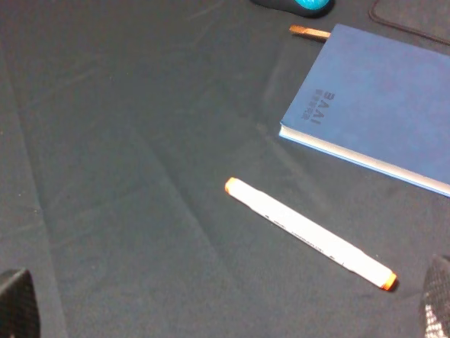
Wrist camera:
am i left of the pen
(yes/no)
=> yes
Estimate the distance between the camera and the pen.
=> 0.380 metres
